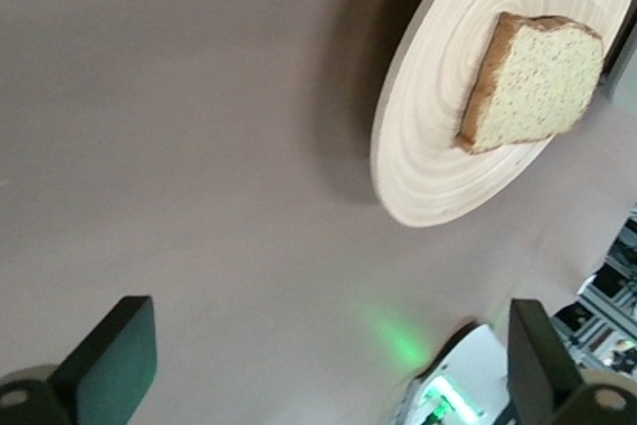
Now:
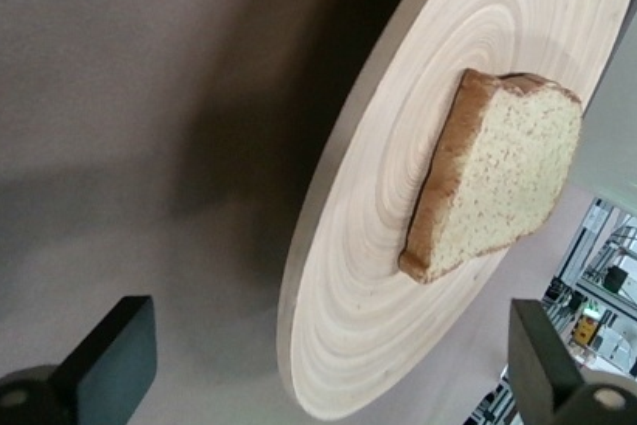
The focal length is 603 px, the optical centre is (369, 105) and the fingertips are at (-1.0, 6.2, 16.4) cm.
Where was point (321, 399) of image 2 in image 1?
[398, 208]
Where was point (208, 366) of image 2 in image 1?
[333, 184]
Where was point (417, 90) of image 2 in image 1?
[463, 24]
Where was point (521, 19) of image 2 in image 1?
out of view
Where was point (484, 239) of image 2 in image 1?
[519, 132]
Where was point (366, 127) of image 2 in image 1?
[424, 45]
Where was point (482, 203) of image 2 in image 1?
[516, 105]
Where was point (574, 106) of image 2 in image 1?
[595, 41]
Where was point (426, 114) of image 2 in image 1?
[472, 40]
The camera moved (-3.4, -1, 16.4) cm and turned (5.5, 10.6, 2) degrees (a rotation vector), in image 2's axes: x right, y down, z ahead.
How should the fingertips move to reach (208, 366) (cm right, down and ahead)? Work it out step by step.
In image 1: (333, 184)
Lens distortion: small
Corrected for the turn = (333, 184) rotated by (-5.5, -10.6, -2) degrees = (221, 250)
Shift in y = 250 - 366 = -116 px
Pixels from centre = 250 - 105 = 145 px
Depth = (focal length × move down - pixels from centre × move ahead) / shift = (603 × (-1) - 145 × 16.4) / (-116) = (-603 - 2378) / (-116) = -2981 / (-116) = 25.7 cm
Right of the camera = (x - centre x) × depth / focal length = (208 - 369) × 25.7 / 603 = -6.9 cm
Down from the camera = (y - centre y) × depth / focal length = (366 - 105) × 25.7 / 603 = 11.1 cm
Offset = (right, down, depth) - fingertips = (-6.9, 11.1, 25.7) - (-1.0, 6.2, 16.4) = (-5.9, 4.9, 9.3) cm
Between the fingers? no
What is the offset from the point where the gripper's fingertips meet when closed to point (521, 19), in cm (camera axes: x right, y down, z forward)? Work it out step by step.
In image 1: out of view, so can't triangulate
Depth by eye ≈ 31.7 cm
Right of the camera = (x - centre x) × depth / focal length = (521 - 369) × 31.7 / 603 = 8.0 cm
Down from the camera = (y - centre y) × depth / focal length = (19 - 105) × 31.7 / 603 = -4.5 cm
Offset = (right, down, depth) - fingertips = (8.0, -4.5, 31.7) - (-1.0, 6.2, 16.4) = (9.0, -10.7, 15.3) cm
Between the fingers? no
